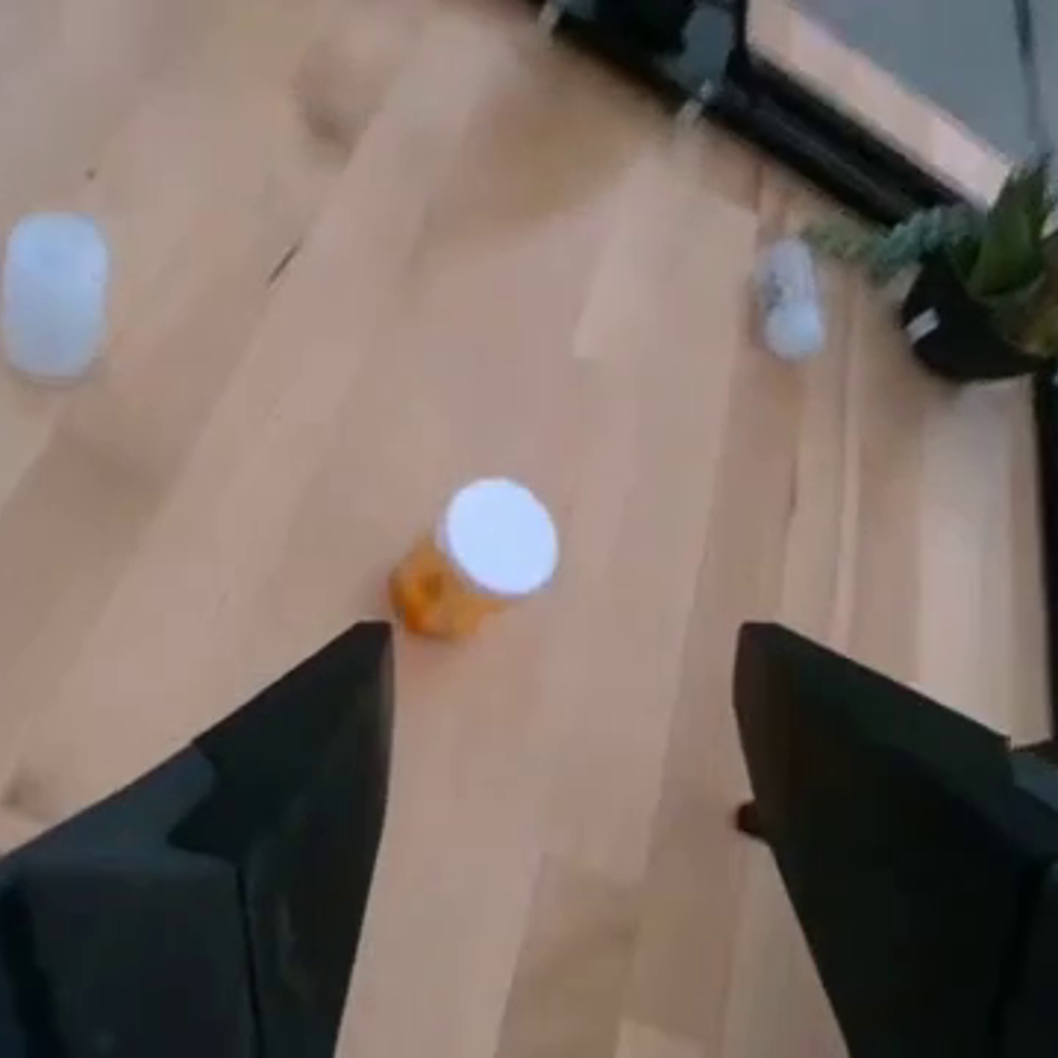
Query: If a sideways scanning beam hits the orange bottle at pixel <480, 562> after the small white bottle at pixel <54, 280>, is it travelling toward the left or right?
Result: Right.
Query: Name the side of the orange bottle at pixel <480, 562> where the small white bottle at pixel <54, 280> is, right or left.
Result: Left.
